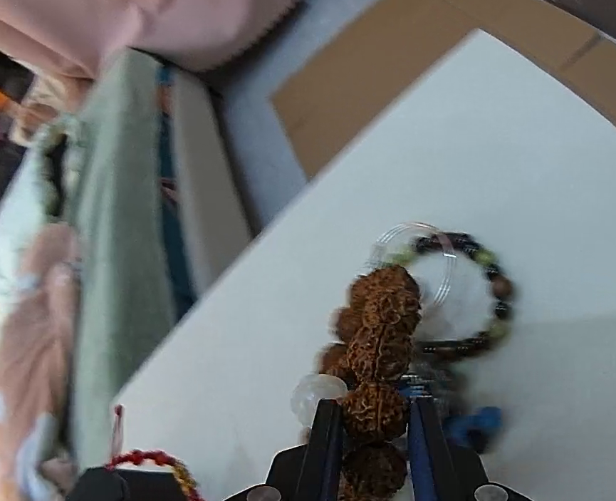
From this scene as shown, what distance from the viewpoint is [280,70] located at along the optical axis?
50.97 inches

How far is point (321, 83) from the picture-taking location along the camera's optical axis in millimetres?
1113

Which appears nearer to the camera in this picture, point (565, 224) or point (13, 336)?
point (565, 224)

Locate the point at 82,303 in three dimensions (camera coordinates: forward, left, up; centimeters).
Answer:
(54.8, 31.3, -6.4)

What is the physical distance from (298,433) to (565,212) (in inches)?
6.48

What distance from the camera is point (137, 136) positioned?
841 mm

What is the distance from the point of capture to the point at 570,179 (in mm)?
153

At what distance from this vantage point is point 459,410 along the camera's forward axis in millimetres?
156

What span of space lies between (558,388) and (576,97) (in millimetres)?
126

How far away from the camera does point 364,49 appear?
104.0 centimetres

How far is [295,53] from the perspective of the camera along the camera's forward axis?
4.210 ft

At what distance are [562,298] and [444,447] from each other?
90 millimetres

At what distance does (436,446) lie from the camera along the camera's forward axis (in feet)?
0.28

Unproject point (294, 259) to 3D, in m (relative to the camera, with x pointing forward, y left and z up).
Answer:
(0.257, 0.008, -0.005)

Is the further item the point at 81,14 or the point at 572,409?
the point at 81,14

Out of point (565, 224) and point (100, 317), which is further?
point (100, 317)

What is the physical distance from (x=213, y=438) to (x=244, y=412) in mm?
36

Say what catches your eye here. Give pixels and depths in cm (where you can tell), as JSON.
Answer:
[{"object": "dark multicolour bead bracelet", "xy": [482, 296]}, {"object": "clear bangle", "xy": [422, 259]}, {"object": "bench", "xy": [613, 238], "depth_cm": 13.4}, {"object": "brown seed-bead bracelet", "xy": [376, 352]}]
